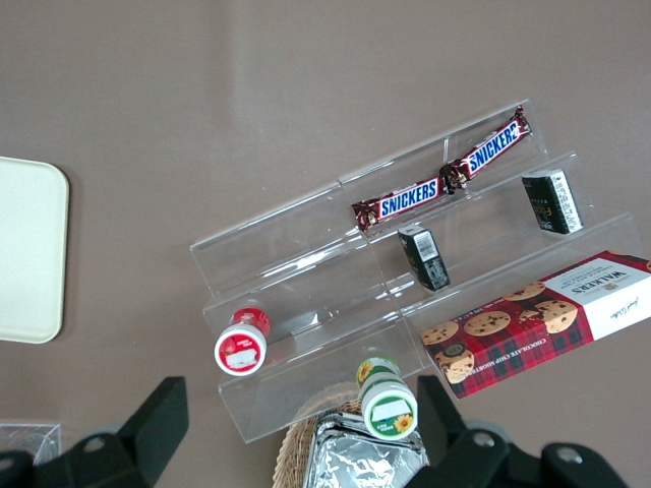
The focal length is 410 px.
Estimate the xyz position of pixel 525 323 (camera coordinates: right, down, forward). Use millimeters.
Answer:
(181, 78, 380)

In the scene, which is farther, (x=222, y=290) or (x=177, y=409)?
(x=222, y=290)

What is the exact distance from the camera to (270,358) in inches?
20.89

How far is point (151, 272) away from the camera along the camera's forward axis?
57.4cm

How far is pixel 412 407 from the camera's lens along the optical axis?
339 millimetres

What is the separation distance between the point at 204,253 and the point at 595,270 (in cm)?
47.6

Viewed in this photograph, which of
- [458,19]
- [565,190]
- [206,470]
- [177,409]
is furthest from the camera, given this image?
[206,470]

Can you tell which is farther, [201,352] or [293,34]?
[201,352]

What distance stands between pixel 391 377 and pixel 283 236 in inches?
11.08

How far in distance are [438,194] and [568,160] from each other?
18.8cm

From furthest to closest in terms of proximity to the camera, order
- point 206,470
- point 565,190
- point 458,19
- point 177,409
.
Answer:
point 206,470
point 458,19
point 565,190
point 177,409

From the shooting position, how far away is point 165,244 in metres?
0.570

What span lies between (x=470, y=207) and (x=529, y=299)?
0.677ft

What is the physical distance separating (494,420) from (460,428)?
0.615 meters

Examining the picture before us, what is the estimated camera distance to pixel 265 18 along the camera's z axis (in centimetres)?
54.0

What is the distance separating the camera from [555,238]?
1.703 feet

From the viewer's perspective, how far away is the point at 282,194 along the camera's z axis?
22.43 inches

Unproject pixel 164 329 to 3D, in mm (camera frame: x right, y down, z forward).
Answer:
(-242, 129, 585)

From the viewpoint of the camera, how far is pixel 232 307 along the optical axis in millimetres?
546

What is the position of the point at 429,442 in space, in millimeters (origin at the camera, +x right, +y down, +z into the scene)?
(30, 61, 123)

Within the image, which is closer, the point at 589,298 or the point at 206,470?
the point at 589,298

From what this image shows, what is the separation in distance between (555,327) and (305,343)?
11.62 inches

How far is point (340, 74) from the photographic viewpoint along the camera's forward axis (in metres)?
0.554
